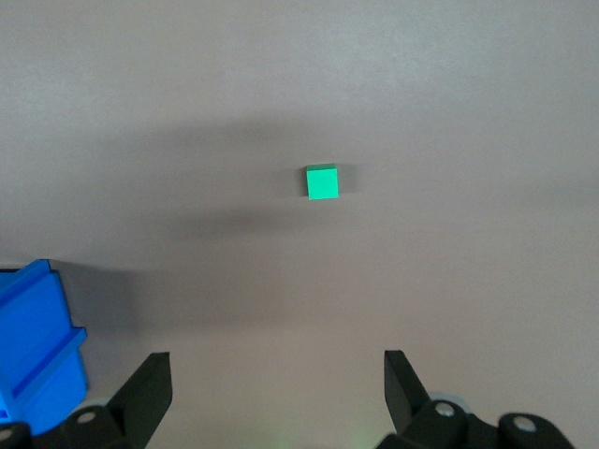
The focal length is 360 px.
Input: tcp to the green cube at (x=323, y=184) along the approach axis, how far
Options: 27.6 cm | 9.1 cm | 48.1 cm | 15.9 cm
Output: 27.6 cm
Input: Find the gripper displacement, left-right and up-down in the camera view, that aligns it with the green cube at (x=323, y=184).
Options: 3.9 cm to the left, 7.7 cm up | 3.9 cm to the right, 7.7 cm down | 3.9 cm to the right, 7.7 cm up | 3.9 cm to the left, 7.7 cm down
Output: 3.9 cm to the right, 7.7 cm up
